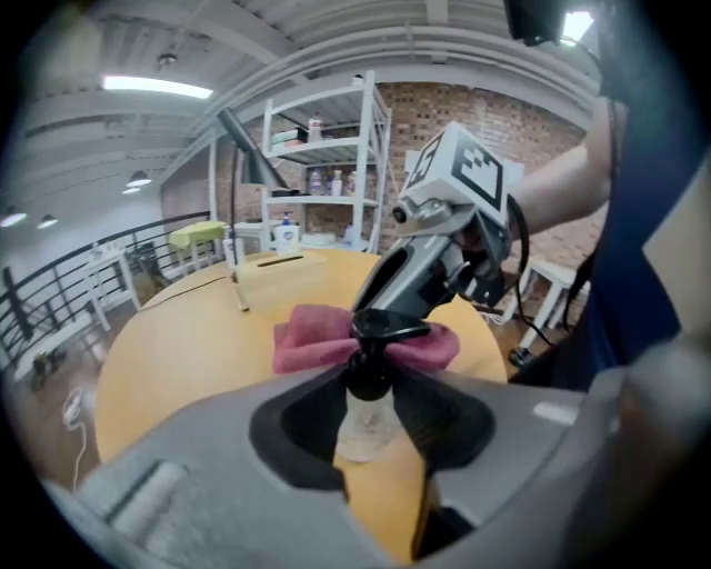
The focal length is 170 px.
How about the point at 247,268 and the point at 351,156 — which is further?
the point at 351,156

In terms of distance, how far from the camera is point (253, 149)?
330 mm

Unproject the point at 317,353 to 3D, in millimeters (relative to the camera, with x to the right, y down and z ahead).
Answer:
(-28, 45, 97)

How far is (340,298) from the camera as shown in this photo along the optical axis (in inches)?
15.98

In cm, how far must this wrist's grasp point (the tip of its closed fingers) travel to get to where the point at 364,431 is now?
11.6

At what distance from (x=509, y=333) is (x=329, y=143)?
2.335m

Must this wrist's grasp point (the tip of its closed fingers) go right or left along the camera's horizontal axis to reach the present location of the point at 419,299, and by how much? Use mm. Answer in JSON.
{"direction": "right", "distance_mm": 33}

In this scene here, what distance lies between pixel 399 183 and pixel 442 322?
1442 millimetres

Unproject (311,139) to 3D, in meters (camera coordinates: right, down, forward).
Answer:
(-0.391, -1.088, 1.028)

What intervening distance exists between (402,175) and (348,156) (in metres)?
0.511

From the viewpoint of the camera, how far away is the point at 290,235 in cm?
58.3

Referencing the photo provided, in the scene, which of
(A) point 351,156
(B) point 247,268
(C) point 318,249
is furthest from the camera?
(A) point 351,156

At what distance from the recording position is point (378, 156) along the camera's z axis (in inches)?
46.91

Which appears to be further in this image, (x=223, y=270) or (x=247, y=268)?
(x=223, y=270)

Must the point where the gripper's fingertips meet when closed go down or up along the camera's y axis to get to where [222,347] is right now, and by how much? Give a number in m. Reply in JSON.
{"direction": "down", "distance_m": 0.059}

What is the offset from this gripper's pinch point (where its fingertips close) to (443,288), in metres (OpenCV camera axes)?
(0.055, -0.048, 0.012)

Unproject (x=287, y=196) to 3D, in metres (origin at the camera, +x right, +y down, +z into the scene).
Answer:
(-0.628, -0.709, 1.238)

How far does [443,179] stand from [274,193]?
1594 mm

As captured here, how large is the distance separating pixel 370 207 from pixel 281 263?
54.18 inches

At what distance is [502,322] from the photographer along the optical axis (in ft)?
5.011

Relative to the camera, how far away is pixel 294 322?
10.8cm

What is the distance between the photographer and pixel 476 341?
29.7cm

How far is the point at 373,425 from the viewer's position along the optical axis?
15.1cm

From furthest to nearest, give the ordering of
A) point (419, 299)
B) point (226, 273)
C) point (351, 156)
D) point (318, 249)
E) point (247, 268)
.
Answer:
1. point (351, 156)
2. point (318, 249)
3. point (226, 273)
4. point (247, 268)
5. point (419, 299)

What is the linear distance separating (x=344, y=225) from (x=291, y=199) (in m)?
0.683

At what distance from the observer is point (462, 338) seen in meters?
0.305

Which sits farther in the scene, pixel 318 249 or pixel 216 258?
pixel 216 258
